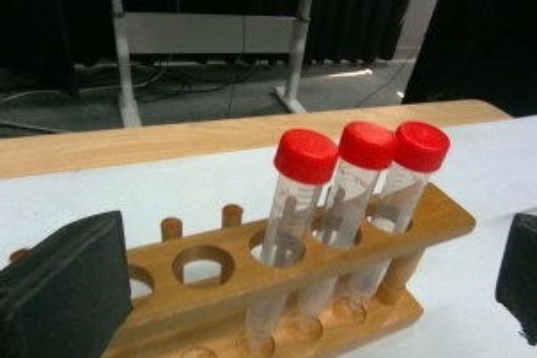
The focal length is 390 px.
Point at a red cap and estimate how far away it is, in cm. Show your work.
Location: (305, 156)
Edge pixels: (279, 147), (333, 165)
Size in pixels = √((333 − 279)² + (165 − 147)²) = 57 px
Physical size ≈ 1.9 cm
Depth = focal length × physical size / size in pixels = 390 × 1.9 / 57 = 13.0 cm
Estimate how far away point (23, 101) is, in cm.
158.1
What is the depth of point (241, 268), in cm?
14.5
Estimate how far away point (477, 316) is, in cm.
25.4
